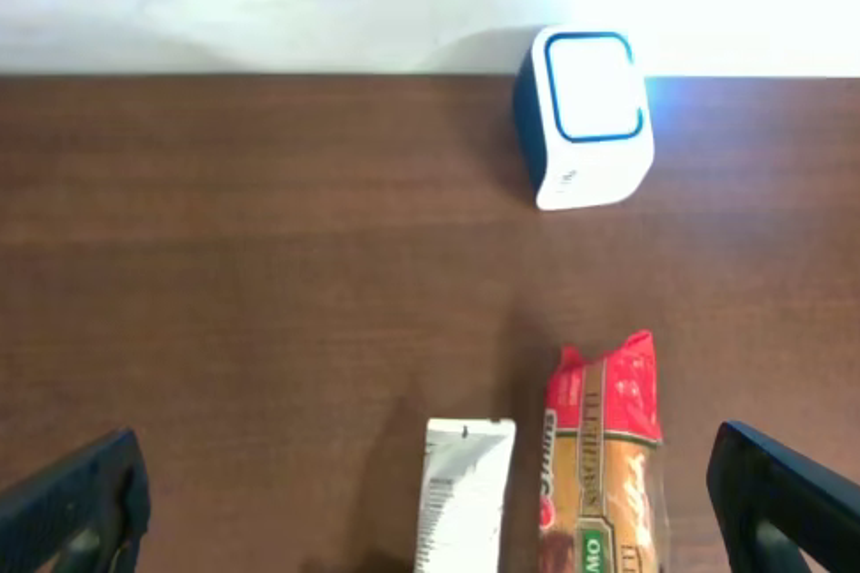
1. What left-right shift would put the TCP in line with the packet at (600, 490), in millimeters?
right 101 mm
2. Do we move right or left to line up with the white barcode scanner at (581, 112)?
right
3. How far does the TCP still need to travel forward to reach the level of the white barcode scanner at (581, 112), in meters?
~0.376 m
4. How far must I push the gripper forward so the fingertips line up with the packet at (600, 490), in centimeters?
~17.6 cm
